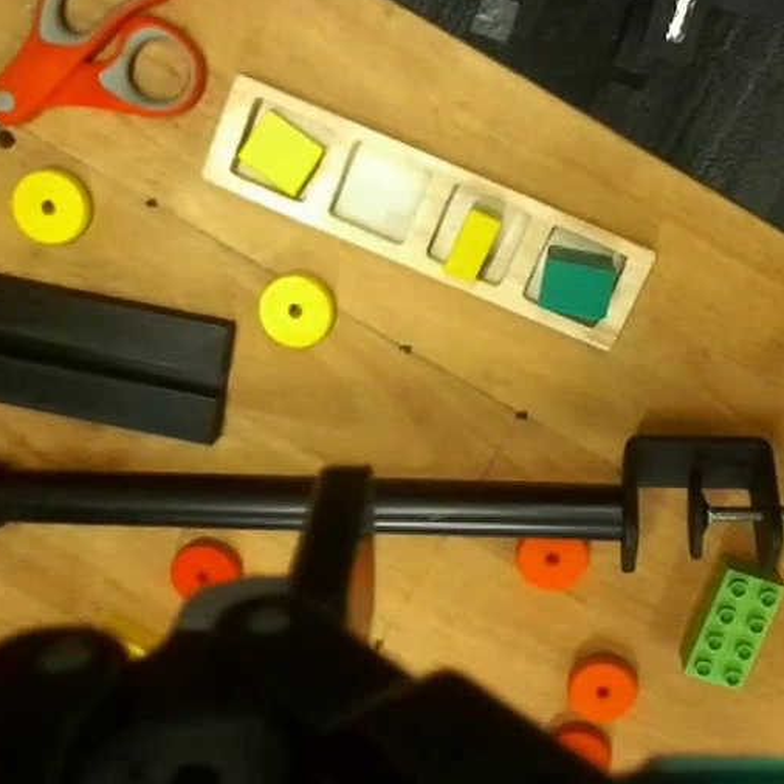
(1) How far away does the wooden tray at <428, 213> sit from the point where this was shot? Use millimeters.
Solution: About 541 millimeters
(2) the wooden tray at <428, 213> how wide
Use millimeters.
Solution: About 53 millimeters
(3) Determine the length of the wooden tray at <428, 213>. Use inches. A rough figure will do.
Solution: About 8 inches
